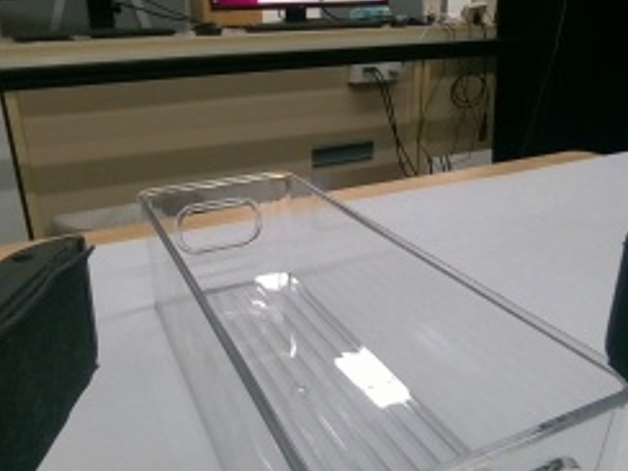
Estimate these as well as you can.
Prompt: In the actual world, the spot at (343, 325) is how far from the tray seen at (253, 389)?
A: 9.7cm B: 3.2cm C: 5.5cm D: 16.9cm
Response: D

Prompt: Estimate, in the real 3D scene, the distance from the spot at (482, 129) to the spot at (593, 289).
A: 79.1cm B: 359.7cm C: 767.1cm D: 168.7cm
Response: D

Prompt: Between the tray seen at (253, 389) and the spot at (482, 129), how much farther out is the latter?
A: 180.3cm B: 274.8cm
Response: A

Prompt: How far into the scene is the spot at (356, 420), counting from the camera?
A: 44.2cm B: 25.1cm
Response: B

